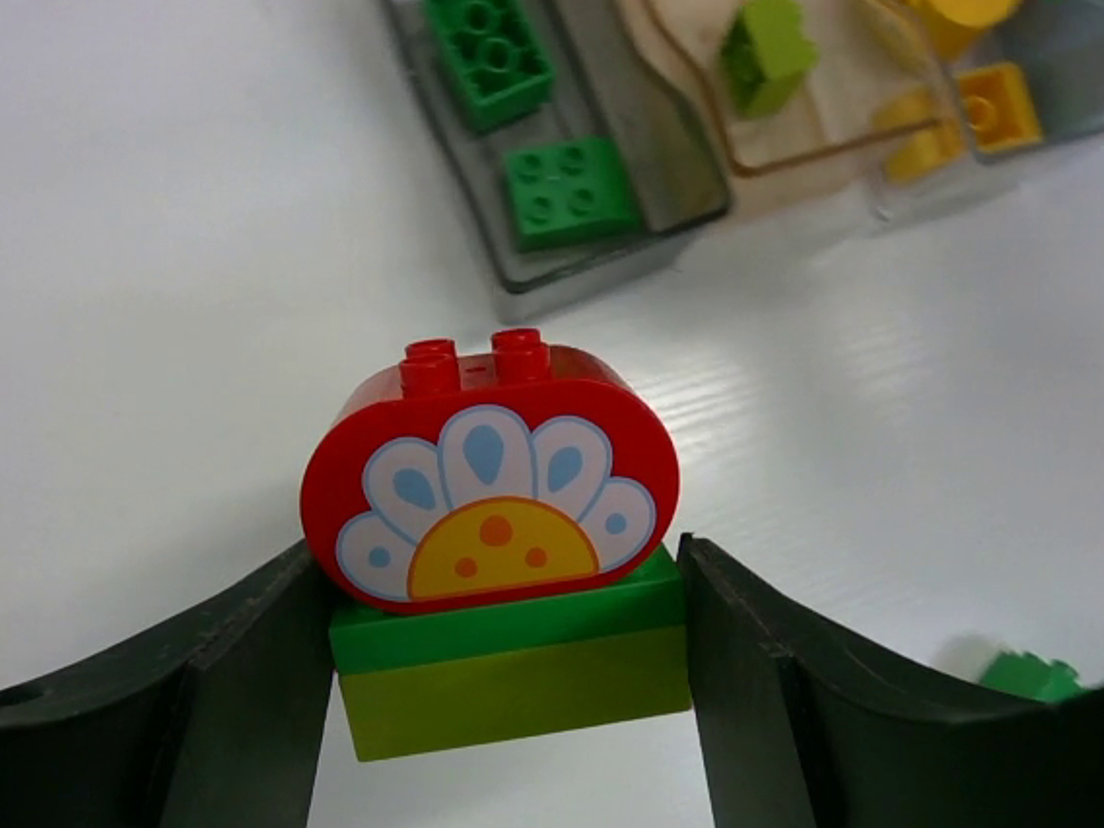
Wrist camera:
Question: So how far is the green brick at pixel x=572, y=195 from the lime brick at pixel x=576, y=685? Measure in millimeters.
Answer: 196 mm.

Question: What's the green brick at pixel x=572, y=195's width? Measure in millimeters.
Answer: 46 mm.

